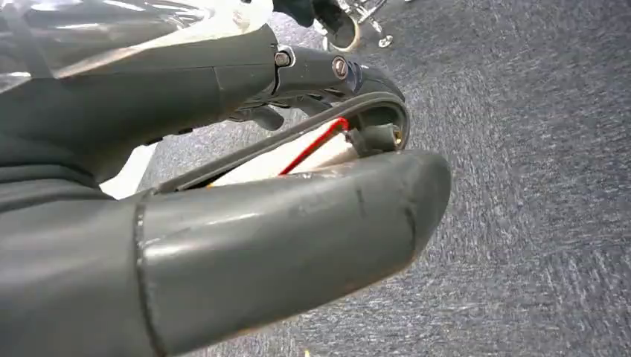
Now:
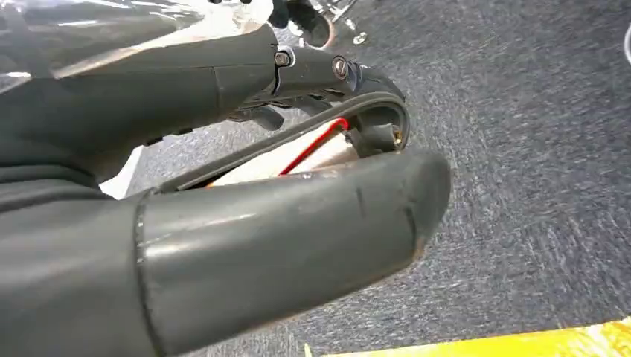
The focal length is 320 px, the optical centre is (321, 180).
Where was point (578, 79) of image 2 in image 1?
[616, 102]
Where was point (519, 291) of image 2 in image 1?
[532, 322]
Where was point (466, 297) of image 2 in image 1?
[475, 322]
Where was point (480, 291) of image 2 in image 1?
[490, 318]
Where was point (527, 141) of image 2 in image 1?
[554, 164]
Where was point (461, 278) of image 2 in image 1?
[472, 302]
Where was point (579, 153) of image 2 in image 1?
[610, 182]
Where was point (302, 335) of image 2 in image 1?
[303, 341]
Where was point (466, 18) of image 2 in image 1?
[498, 27]
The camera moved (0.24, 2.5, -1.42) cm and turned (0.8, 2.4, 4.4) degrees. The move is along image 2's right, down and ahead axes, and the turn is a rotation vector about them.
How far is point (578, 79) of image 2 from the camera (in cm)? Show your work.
In image 1: (616, 102)
Lens distortion: small
Without the rotation = (616, 102) rotated by (-0.8, -2.4, -4.4) degrees = (585, 88)
Shift in y = 88 − 79 = 9 px, too small to triangulate
Depth by eye ≈ 67.9 cm
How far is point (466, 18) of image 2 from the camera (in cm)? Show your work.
In image 1: (498, 27)
Lens distortion: small
Without the rotation = (498, 27) rotated by (-0.8, -2.4, -4.4) degrees = (468, 23)
Shift in y = 23 − 18 = 5 px, too small to triangulate
Depth by eye ≈ 94.2 cm
